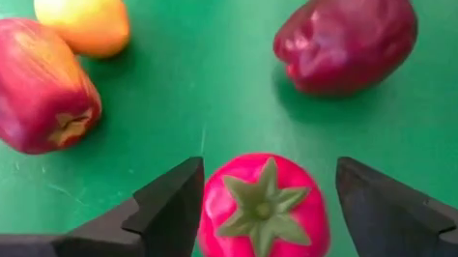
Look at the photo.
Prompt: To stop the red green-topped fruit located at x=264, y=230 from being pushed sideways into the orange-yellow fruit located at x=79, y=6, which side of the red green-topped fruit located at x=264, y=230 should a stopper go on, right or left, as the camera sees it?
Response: left

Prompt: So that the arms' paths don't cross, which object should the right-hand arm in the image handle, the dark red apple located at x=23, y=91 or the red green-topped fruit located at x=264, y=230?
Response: the red green-topped fruit

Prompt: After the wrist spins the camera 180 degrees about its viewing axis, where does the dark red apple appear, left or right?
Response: right

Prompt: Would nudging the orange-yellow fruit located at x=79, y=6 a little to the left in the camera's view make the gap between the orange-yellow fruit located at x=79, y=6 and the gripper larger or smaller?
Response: larger

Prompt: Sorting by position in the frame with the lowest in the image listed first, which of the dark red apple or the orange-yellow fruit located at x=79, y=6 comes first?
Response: the dark red apple

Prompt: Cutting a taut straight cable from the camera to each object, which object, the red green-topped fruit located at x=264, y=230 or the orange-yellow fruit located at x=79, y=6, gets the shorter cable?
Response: the red green-topped fruit

